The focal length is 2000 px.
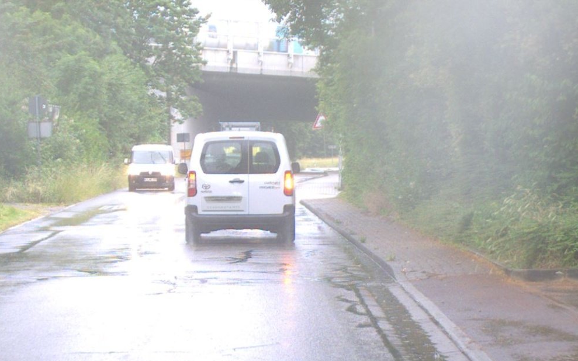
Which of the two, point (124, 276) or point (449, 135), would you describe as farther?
point (449, 135)

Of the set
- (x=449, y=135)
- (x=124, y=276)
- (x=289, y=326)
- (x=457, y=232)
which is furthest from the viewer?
(x=449, y=135)

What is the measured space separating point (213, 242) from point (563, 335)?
53.1 feet

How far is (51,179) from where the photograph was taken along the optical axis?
57.0 m

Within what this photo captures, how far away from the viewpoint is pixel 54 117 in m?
58.9

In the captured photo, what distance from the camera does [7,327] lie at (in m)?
16.7

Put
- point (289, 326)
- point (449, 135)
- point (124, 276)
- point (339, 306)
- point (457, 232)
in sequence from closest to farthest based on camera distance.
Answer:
1. point (289, 326)
2. point (339, 306)
3. point (124, 276)
4. point (457, 232)
5. point (449, 135)

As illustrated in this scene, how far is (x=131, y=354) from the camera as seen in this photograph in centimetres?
1481

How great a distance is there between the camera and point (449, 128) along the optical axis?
118 feet

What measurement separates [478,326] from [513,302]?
2.50m

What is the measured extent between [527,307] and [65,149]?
46.6 metres

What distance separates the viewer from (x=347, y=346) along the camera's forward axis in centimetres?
1514

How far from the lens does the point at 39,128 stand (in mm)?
58426

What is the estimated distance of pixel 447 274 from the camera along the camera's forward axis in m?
22.9

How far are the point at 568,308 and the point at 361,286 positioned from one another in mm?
3726

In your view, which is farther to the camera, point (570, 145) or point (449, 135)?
point (449, 135)

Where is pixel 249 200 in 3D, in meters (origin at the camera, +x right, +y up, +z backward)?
(-0.62, -0.30, -31.52)

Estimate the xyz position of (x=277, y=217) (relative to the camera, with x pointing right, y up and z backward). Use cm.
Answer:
(-17, -56, -3141)

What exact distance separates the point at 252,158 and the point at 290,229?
1309 millimetres

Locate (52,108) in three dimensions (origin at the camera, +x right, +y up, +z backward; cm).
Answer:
(-764, 229, -6452)

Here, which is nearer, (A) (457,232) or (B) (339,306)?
(B) (339,306)

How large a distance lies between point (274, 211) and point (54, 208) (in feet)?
53.0

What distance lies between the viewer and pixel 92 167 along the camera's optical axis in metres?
61.8
